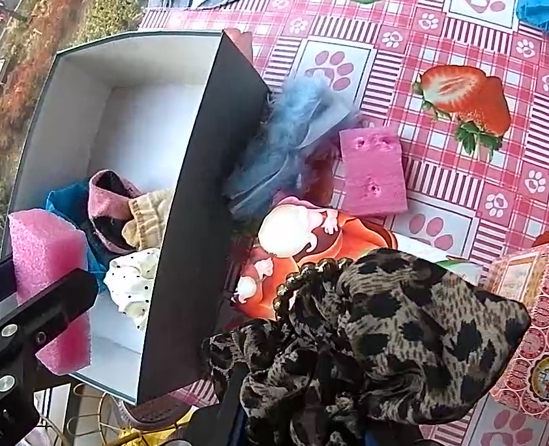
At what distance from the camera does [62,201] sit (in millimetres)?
352

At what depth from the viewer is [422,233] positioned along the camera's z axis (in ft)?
0.990

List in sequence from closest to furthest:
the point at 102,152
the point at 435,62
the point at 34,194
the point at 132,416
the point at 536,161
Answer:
the point at 536,161, the point at 435,62, the point at 34,194, the point at 102,152, the point at 132,416

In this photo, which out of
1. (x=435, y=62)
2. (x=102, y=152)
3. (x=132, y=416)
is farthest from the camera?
(x=132, y=416)

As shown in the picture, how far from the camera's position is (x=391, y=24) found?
33.3cm

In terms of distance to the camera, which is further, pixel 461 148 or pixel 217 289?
pixel 217 289

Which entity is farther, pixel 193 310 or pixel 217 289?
pixel 217 289

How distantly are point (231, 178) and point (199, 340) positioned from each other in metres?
0.139

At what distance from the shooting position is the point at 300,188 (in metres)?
0.315

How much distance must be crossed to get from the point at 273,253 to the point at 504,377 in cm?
16.9

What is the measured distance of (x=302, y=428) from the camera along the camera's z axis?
0.272ft

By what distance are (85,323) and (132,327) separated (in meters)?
0.219

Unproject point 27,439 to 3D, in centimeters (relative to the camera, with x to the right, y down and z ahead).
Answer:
(-38.5, 31.0, 45.8)

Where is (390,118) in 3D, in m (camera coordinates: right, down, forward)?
(0.096, -0.090, 0.322)

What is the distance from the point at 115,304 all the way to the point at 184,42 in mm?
261

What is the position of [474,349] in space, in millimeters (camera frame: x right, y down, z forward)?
(44, 27, 77)

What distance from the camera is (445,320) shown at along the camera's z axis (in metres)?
0.081

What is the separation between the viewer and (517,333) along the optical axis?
79 mm

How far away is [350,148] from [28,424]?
0.277 m

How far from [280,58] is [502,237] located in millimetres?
256

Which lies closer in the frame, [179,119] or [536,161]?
[536,161]

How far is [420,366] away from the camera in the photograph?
0.077m

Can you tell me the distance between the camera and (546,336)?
0.447 feet
